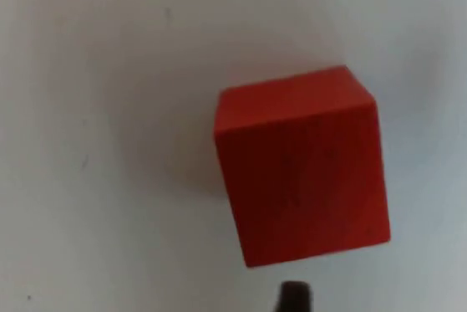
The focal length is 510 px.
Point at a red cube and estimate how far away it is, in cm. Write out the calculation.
Position in the image: (297, 138)
Opposite edges: (225, 180), (380, 151)
Size in the image = sqrt((380 - 225)**2 + (180 - 151)**2) = 158 px
Real size ~ 4.8 cm
Distance = focal length * real size / size in the image = 510 * 4.8 / 158 = 15.5 cm
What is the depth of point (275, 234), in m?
0.164
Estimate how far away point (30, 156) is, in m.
0.206
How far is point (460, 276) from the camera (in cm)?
23.1
